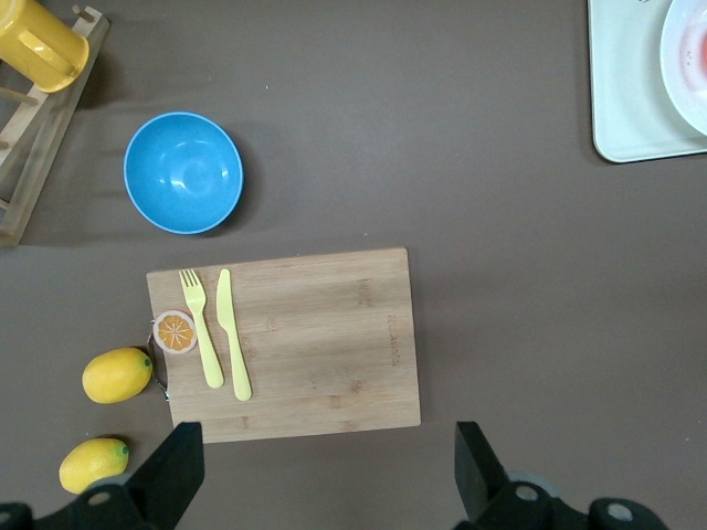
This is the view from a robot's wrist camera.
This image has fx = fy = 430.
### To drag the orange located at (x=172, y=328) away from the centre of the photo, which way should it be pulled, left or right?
left

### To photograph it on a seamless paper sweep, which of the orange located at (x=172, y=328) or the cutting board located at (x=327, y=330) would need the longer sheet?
the cutting board

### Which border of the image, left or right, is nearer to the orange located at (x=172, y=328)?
left

